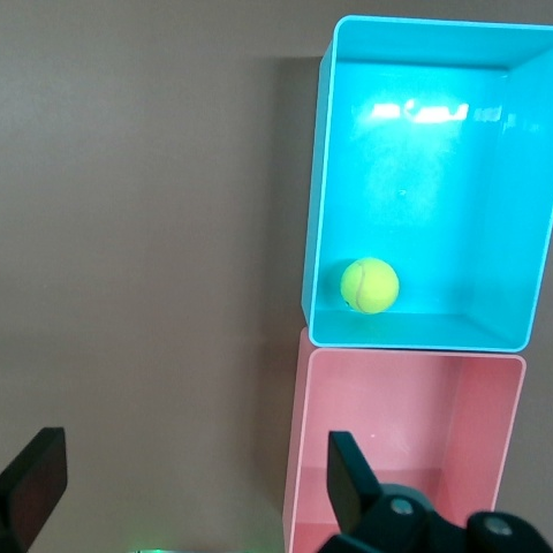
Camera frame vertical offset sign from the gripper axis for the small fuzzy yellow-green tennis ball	Up
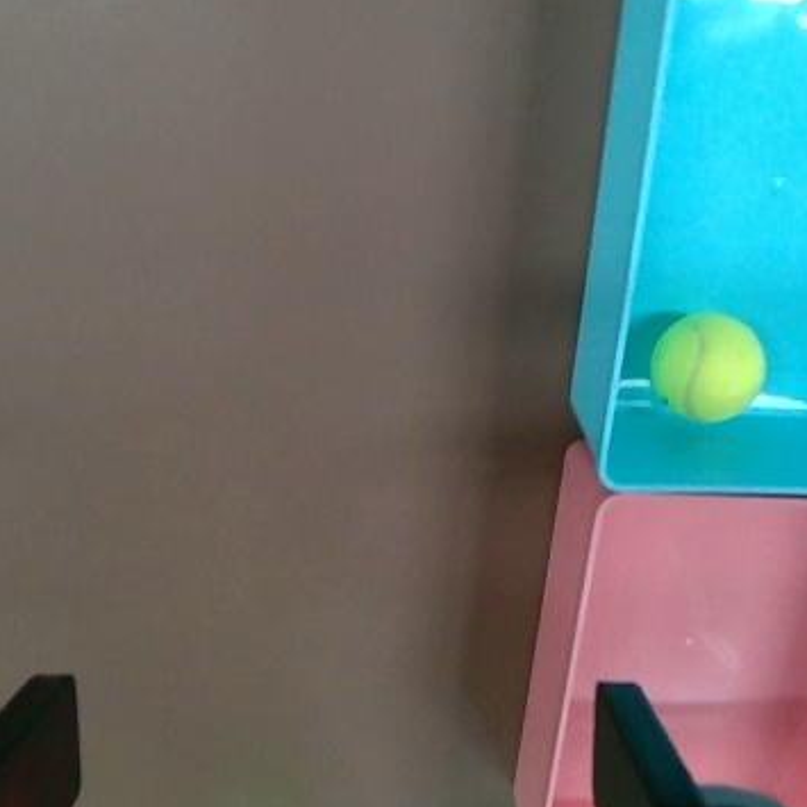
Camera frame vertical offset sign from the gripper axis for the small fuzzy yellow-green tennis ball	Up
